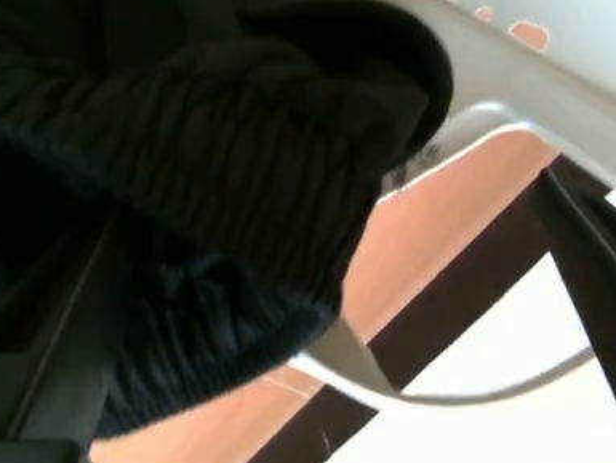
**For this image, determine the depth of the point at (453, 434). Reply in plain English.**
The depth is 612 millimetres.

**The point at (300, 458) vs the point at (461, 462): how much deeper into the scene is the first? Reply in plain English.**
132 millimetres.

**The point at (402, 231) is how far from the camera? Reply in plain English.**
Somewhere near 640 millimetres.

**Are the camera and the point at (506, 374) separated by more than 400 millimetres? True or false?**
True.

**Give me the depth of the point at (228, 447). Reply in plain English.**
Estimated at 752 millimetres.

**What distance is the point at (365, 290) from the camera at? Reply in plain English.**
I'd say 676 millimetres.

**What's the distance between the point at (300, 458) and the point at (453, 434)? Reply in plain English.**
roughly 229 millimetres

